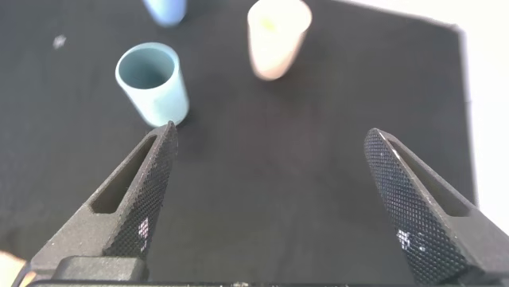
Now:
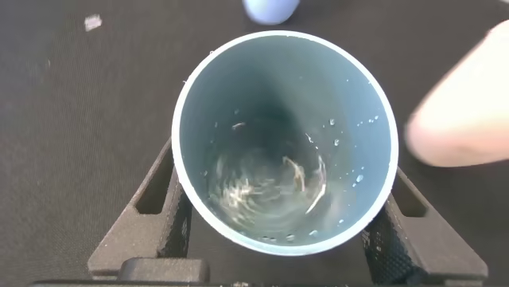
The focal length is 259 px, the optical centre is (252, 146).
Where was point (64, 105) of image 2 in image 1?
[55, 89]
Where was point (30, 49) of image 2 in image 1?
[22, 63]
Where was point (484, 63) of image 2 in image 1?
[251, 16]
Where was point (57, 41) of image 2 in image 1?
[39, 56]
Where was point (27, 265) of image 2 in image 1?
[60, 165]
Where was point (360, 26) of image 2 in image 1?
[225, 13]
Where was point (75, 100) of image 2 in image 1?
[62, 85]
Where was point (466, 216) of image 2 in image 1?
[289, 96]
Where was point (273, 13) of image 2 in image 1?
[172, 13]
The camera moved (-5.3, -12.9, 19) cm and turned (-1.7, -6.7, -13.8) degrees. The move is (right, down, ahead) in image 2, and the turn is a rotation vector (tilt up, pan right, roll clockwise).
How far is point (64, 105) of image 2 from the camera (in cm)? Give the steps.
In image 1: (55, 89)
Lens distortion: small
Without the rotation = (55, 89) rotated by (1.7, 6.7, 13.8) degrees = (116, 46)
Shift in y = 46 - 105 = -59 px
Pixels from centre = 46 - 146 = -100 px
Depth = (focal length · move down - pixels from centre · move ahead) / shift = (259 · (-12.9) - (-100) · 19) / (-59) = (-3341.1 - (-1900)) / (-59) = -1441.1 / (-59) = 24.4 cm
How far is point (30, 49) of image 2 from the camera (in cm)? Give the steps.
In image 1: (22, 63)
Lens distortion: small
Without the rotation = (22, 63) rotated by (1.7, 6.7, 13.8) degrees = (93, 16)
Shift in x = 93 - 30 = 63 px
Pixels from centre = 93 - 252 = -159 px
Depth = (focal length · move right - pixels from centre · move ahead) / shift = (259 · (-5.3) - (-159) · 19) / 63 = (-1372.7 - (-3021)) / 63 = 1648.3 / 63 = 26.2 cm
